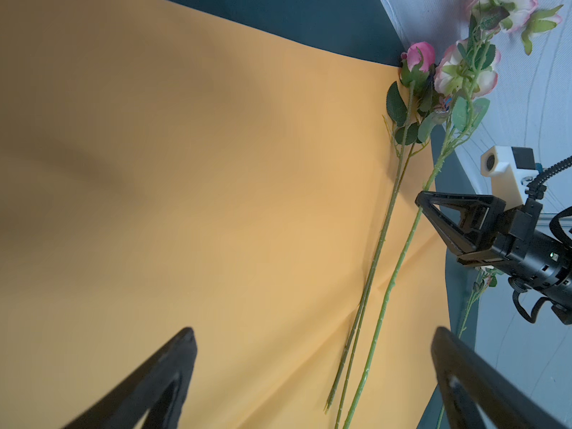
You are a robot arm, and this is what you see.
**Question:** For the orange paper sheet @ (184, 158), what's the left/right correction for the gripper in centimetres?
**Answer:** left 8.8 cm

**Question:** Distance from the jaw tips to the orange paper sheet @ (184, 158) along the approach axis in centimetres?
**Answer:** around 10.3 cm

**Question:** Please tell me if, in the camera image, the end effector must shift up or down to be aimed at the orange paper sheet @ (184, 158).
**Answer:** up

